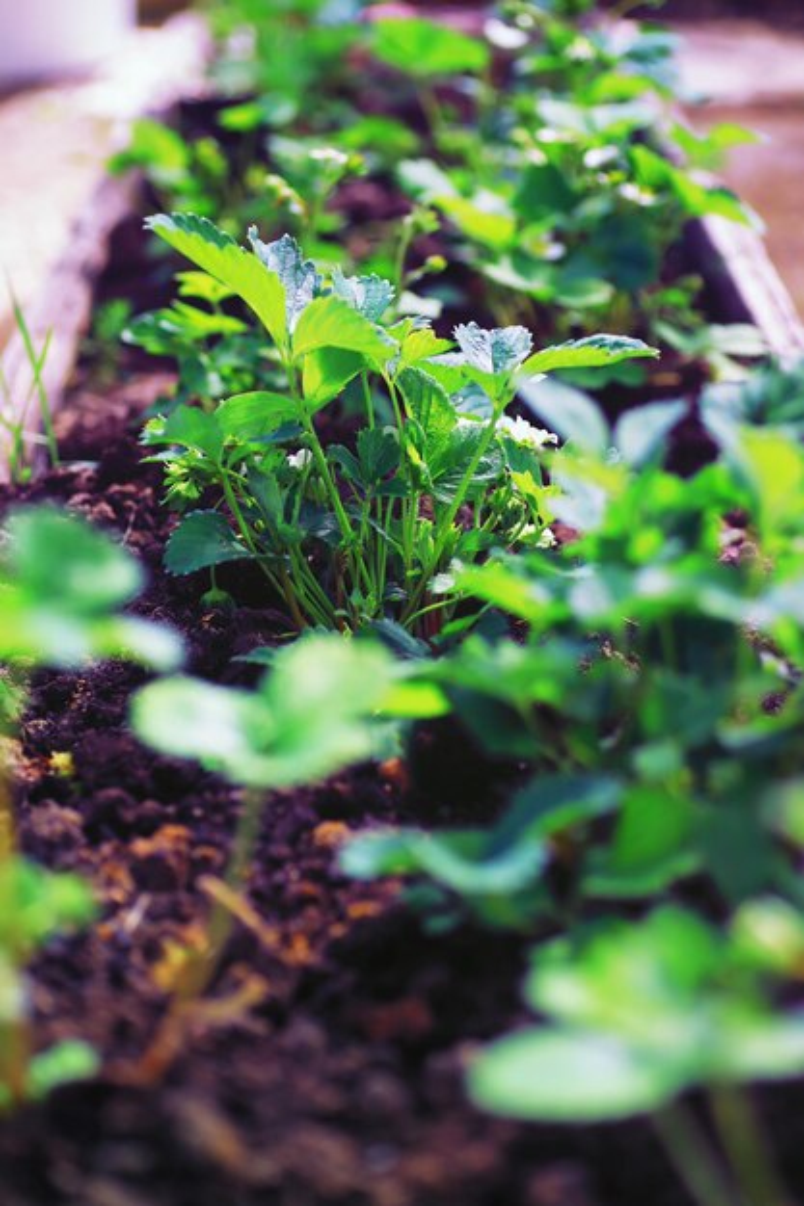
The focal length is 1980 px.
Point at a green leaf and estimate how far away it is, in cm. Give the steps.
Pixel: (274, 715)
Edge pixels: (143, 738), (386, 690)
Apparent span = √((386 - 143)² + (738 - 690)²) = 248 px
Real span ≈ 6.9 cm
Distance = focal length · real span / apparent span = 1980 · 6.9 / 248 = 55.1 cm
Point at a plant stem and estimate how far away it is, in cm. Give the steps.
Pixel: (452, 513)
Edge pixels: (403, 623), (502, 403)
Apparent span = √((502 - 403)² + (623 - 403)²) = 241 px
Real span ≈ 8.9 cm
Distance = focal length · real span / apparent span = 1980 · 8.9 / 241 = 73.1 cm
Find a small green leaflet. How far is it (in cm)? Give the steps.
Pixel: (228, 266)
Edge pixels: (157, 214), (286, 318)
Apparent span = √((286 - 157)² + (318 - 214)²) = 166 px
Real span ≈ 5.7 cm
Distance = focal length · real span / apparent span = 1980 · 5.7 / 166 = 68.0 cm
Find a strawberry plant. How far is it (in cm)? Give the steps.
Pixel: (396, 451)
Edge pixels: (176, 409), (546, 517)
Apparent span = √((546 - 176)² + (517 - 409)²) = 385 px
Real span ≈ 14.4 cm
Distance = focal length · real span / apparent span = 1980 · 14.4 / 385 = 74.1 cm
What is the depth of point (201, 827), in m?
0.666
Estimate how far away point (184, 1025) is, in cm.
57.7
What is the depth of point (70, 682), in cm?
75.6
